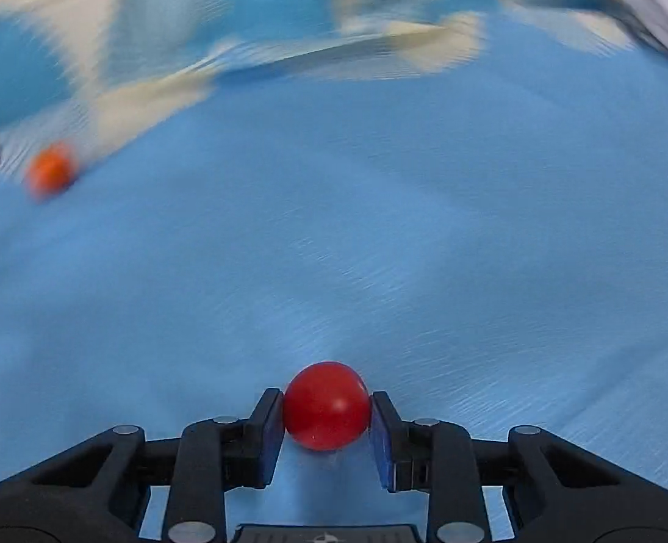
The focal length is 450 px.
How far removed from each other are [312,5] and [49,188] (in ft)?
1.06

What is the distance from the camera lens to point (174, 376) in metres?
0.18

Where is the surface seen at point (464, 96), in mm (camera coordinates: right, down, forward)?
(106, -143, 344)

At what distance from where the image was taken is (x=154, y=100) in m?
0.37

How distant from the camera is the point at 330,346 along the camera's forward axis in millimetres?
182

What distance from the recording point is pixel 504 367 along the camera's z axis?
16.4 centimetres

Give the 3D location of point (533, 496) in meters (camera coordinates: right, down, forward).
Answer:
(0.035, 0.038, 0.067)

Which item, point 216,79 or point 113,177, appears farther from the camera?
point 216,79

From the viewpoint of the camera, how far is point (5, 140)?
13.76 inches

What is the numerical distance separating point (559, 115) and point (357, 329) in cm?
25.9

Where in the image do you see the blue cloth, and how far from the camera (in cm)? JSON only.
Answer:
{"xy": [393, 226], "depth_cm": 22.3}

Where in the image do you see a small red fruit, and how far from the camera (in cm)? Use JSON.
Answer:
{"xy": [326, 404], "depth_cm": 12.5}

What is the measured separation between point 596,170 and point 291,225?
0.657 ft

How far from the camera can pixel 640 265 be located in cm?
19.5

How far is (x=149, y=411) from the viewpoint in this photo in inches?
6.53

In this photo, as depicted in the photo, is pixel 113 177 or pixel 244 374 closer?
pixel 244 374

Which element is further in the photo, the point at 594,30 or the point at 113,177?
the point at 594,30

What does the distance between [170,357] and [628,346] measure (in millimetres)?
192

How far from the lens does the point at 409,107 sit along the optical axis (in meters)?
0.34
